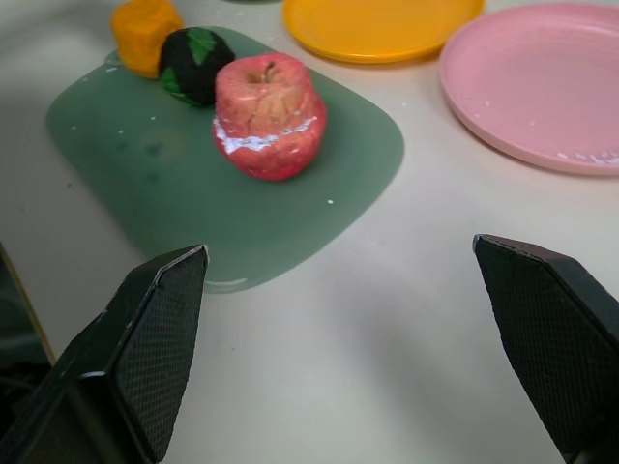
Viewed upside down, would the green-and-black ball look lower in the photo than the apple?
Yes.
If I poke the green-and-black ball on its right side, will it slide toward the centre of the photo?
No.
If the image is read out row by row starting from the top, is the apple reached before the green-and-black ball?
No.
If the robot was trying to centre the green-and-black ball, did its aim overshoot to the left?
No.
